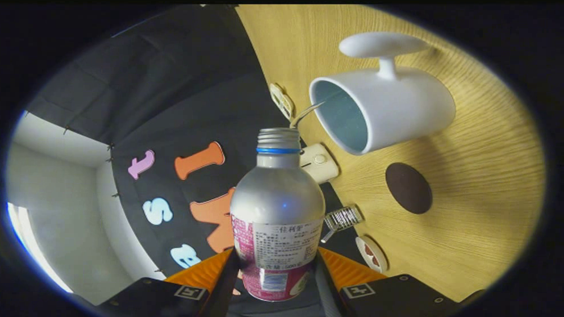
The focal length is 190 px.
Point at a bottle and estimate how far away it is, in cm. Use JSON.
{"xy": [278, 201], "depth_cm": 9.7}
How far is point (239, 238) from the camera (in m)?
0.112
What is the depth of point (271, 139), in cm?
10.1
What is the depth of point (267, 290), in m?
0.117
